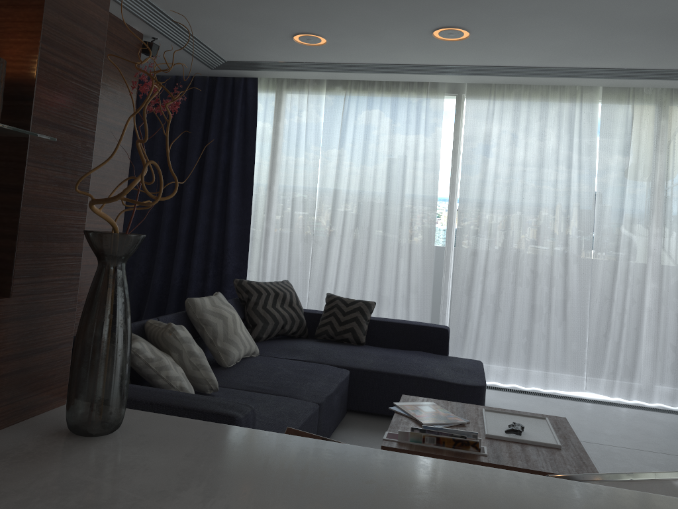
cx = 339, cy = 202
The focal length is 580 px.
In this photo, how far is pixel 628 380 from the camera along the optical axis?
4705mm

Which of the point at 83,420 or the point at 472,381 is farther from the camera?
the point at 83,420

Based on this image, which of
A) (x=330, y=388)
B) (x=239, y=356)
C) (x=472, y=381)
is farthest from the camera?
(x=472, y=381)

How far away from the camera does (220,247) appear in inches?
219

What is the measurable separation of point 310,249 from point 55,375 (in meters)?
4.31

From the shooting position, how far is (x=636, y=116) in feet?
16.0

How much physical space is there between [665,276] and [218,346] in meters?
3.62

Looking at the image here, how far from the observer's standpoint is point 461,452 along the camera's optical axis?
2.25 m

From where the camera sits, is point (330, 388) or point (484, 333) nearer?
point (330, 388)

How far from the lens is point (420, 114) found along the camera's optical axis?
5244 millimetres

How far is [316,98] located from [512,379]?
3024mm

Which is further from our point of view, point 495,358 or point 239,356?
point 495,358

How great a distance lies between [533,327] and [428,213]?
130 centimetres

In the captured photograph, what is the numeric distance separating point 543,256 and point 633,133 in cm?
126

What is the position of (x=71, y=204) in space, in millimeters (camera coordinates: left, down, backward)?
(504, 4, -1104)

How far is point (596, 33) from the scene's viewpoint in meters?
3.73

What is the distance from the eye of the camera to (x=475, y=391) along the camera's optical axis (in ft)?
11.8

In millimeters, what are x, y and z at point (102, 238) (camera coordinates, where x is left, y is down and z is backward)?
(2146, 327, -5316)

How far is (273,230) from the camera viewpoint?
5494 mm

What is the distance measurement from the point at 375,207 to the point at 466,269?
0.97 m

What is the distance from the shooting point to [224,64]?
5.15 metres

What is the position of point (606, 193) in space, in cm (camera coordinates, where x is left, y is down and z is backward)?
(-222, -8, -485)

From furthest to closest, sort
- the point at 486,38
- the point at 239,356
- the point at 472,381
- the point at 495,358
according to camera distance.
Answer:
the point at 495,358
the point at 486,38
the point at 472,381
the point at 239,356
